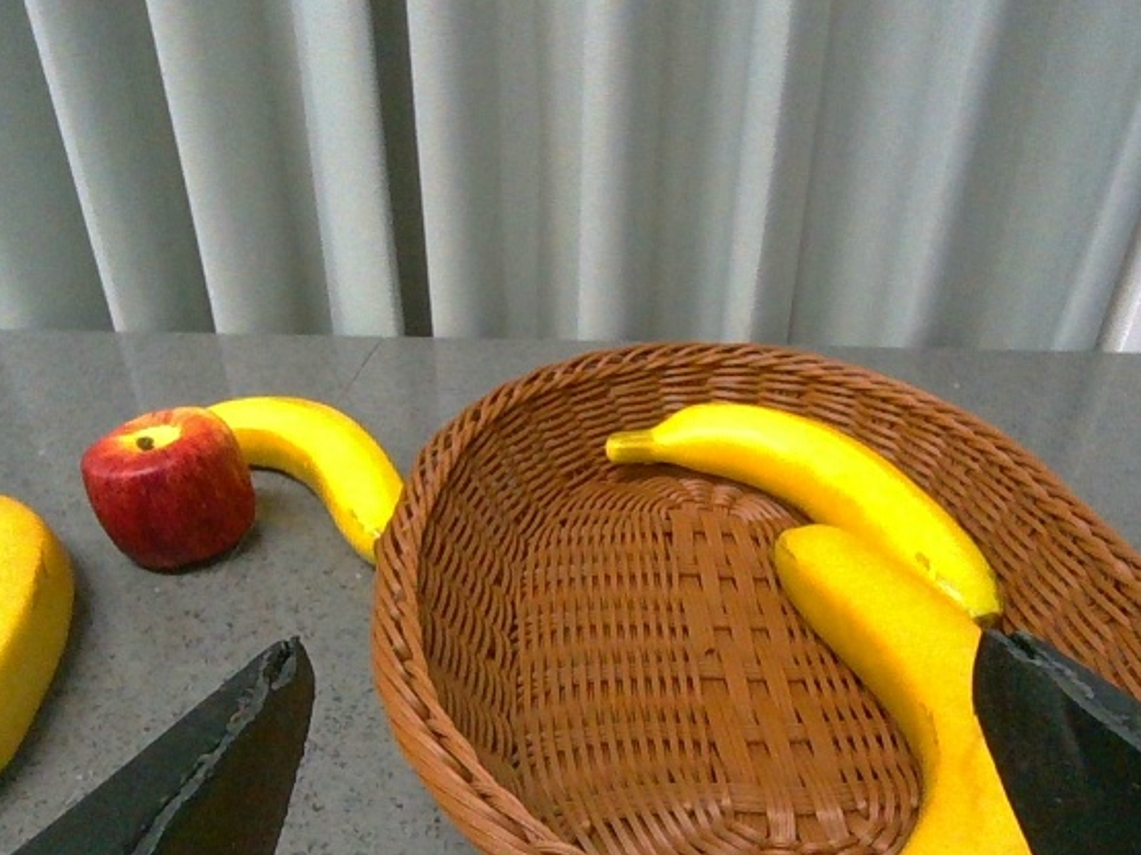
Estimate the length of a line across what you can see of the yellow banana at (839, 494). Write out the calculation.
True size ≈ 16.0 cm
Opposite edges: (666, 419), (984, 558)
Apparent size = √((984 − 666)² + (558 − 419)²) = 347 px
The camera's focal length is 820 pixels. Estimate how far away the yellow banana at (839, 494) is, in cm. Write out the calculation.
Distance from the camera = focal length × true size ÷ apparent size = 820 × 16.0 ÷ 347 = 37.8 cm
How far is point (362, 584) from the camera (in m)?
0.37
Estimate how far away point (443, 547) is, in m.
0.31
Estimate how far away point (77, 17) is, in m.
0.54
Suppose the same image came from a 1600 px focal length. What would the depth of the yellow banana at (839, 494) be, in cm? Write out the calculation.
Distance from the camera = focal length × true size ÷ apparent size = 1600 × 16.0 ÷ 347 = 73.8 cm
